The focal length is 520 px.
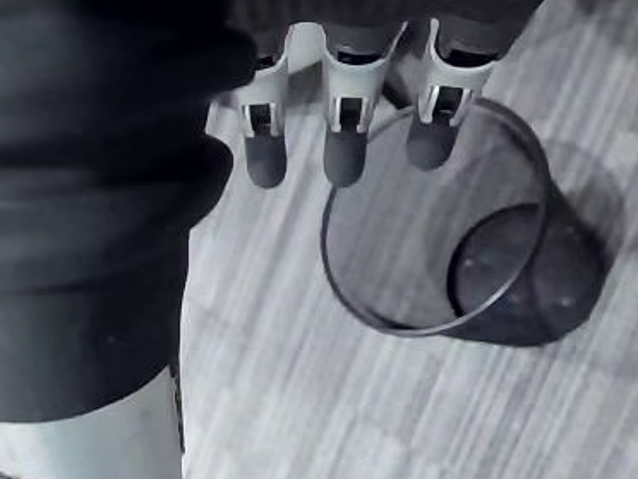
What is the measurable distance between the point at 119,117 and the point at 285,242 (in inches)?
34.71

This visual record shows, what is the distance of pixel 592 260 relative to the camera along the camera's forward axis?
1.983ft

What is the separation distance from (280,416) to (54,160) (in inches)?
32.77

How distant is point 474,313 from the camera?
510 mm

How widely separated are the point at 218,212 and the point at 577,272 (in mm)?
712

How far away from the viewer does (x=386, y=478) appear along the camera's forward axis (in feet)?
2.22

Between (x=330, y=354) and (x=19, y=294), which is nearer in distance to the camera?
(x=19, y=294)

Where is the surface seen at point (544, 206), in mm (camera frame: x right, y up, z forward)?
(203, 29, 487)

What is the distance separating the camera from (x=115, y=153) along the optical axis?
4.4 cm

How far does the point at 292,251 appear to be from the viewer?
90.7cm

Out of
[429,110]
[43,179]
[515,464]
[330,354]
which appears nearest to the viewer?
[43,179]

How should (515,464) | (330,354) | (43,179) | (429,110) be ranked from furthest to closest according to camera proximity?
(330,354)
(515,464)
(429,110)
(43,179)

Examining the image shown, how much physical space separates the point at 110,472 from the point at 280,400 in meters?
0.81

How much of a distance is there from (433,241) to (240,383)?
425mm

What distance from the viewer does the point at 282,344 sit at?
0.86m

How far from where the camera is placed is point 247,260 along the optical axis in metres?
0.98

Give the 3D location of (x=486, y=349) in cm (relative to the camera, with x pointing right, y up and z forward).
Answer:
(20.7, -13.7, 64.9)

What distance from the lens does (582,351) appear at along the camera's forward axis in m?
0.59

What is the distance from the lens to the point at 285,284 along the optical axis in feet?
2.93

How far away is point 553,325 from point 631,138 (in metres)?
0.23

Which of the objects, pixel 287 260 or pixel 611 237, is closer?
pixel 611 237

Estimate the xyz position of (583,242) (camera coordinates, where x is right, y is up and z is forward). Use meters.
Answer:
(0.299, -0.005, 0.609)
